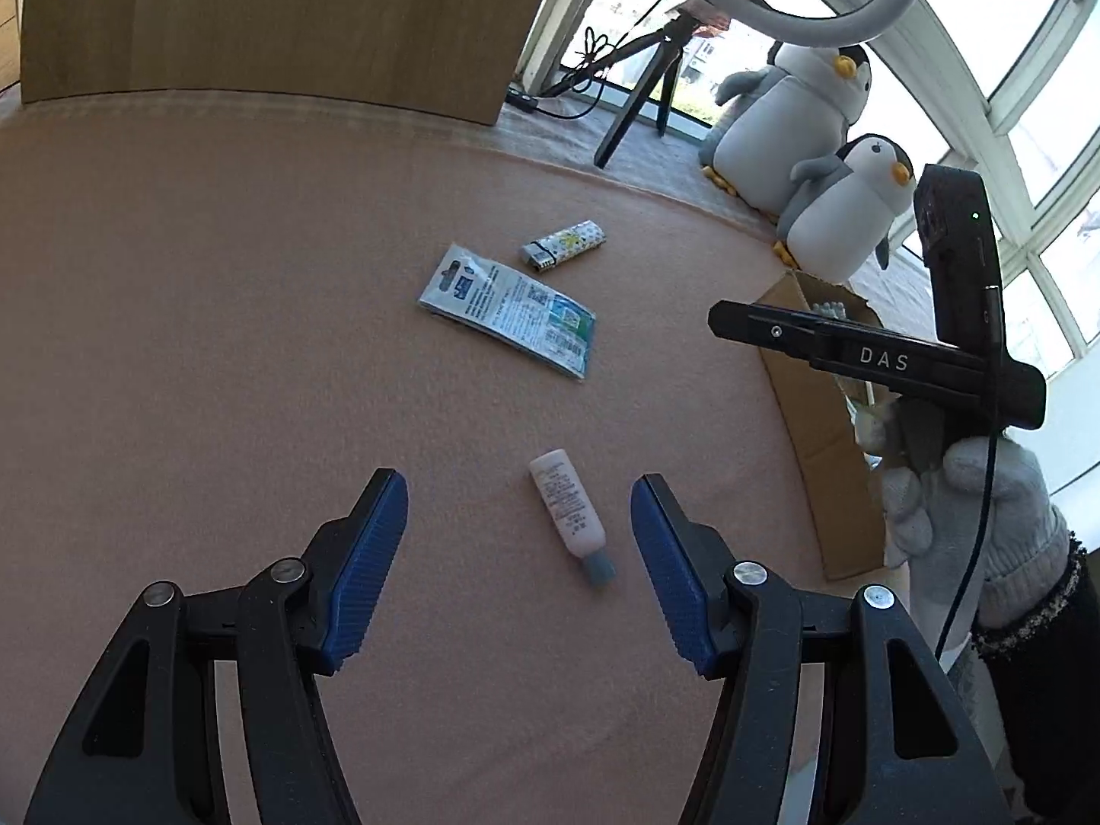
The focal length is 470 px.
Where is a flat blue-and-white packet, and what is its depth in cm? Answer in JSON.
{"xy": [509, 308], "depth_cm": 28.7}
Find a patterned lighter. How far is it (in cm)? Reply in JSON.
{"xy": [562, 244], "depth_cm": 33.7}
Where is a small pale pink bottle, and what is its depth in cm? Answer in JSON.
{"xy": [569, 516], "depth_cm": 21.9}
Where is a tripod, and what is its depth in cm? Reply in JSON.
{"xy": [674, 33], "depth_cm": 38.5}
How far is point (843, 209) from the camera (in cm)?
42.2
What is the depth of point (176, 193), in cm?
24.8
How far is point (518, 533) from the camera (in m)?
0.221
